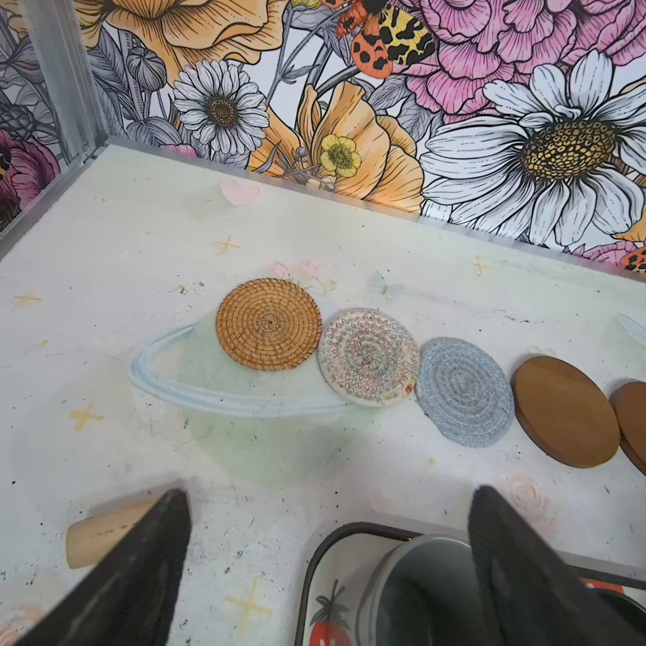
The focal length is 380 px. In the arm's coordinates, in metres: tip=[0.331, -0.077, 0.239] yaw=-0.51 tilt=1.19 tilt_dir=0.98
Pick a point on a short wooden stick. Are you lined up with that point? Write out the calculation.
Short wooden stick: at (104, 535)
Going straight down, the gripper lands at: (266, 602)
Offset right in the image ~ -0.109 m
Offset up in the image ~ 0.031 m
Image right, in the arm's axes = (cos(yaw), sin(yaw)) = (cos(-0.51), sin(-0.51)) = (0.873, -0.488)
Image up, in the arm's axes = (-sin(yaw), cos(yaw)) = (0.488, 0.873)
Move = offset right * image right + offset up * image up = -0.109 * (0.873, -0.488) + 0.031 * (0.488, 0.873) = (-0.080, 0.080) m
Goal = tip + move = (0.331, -0.077) + (-0.080, 0.080) = (0.251, 0.003) m
Length of the move = sqrt((-0.080)**2 + 0.080**2) = 0.113 m
Lined up (within 0.02 m)? 0.113 >= 0.02, so no
